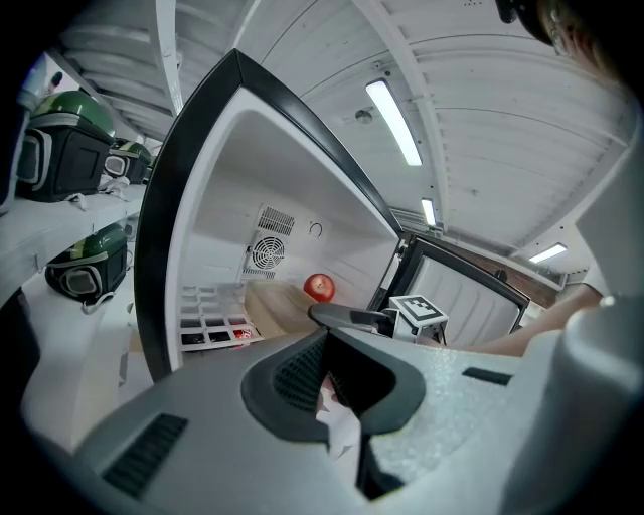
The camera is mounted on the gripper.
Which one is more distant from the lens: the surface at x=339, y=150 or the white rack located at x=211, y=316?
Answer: the white rack located at x=211, y=316
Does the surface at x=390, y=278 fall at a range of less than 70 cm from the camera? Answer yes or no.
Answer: yes
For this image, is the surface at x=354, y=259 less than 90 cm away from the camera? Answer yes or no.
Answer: yes
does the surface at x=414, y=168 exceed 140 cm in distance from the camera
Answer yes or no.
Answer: yes
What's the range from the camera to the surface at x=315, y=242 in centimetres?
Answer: ~44.4 cm
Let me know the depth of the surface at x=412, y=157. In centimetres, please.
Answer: ~151.9 cm
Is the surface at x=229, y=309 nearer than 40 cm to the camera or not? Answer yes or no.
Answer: yes
